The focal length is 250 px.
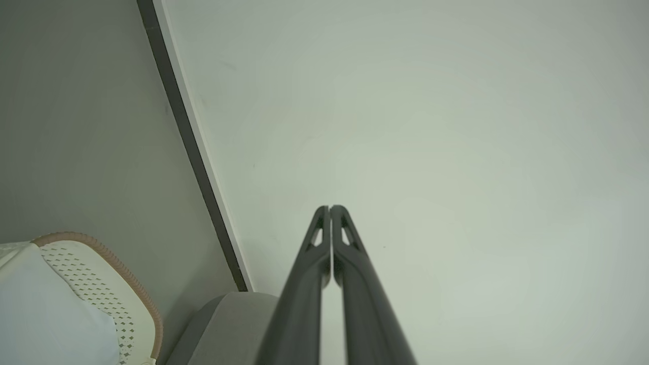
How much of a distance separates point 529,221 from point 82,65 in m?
1.234

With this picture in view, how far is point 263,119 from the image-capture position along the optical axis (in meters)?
0.693

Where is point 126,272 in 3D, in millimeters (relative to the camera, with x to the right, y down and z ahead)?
(-308, 124, 373)

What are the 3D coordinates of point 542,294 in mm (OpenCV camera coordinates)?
(861, 401, 937)

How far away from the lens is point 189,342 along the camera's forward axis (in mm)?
623

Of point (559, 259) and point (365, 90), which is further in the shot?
point (559, 259)

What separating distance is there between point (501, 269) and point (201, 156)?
3.653ft

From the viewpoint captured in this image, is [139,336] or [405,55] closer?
[139,336]

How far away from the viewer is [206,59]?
627 millimetres

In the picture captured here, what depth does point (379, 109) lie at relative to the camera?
0.658m

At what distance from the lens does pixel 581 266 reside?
0.855m

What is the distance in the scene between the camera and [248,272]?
100.1 centimetres

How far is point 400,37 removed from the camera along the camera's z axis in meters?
0.575

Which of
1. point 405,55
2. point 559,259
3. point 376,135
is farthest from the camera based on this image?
point 559,259

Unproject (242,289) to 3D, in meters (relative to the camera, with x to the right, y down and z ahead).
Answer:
(-0.347, 0.405, 1.038)

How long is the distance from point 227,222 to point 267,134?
14.11 inches

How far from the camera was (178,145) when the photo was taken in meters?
0.718

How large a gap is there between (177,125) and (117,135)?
0.667 ft

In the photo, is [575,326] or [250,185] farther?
[575,326]

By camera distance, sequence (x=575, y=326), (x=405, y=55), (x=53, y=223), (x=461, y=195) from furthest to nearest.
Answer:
1. (x=575, y=326)
2. (x=461, y=195)
3. (x=405, y=55)
4. (x=53, y=223)

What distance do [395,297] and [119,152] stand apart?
1.019 m

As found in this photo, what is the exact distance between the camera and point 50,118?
1.297 ft

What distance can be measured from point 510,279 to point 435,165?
58.8 centimetres
